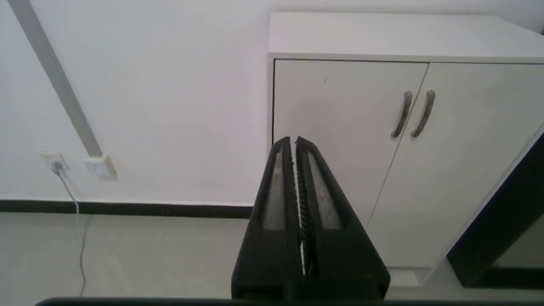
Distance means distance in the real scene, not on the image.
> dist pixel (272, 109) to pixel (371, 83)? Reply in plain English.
My estimate is 15.3cm.
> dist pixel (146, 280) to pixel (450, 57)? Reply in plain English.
My estimate is 94.5cm.
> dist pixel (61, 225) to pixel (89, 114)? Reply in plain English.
My estimate is 49.5cm.
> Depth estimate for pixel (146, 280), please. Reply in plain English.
Pixel (146, 280) sits about 85.7cm away.
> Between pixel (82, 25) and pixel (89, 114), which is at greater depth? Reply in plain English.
Pixel (89, 114) is more distant.
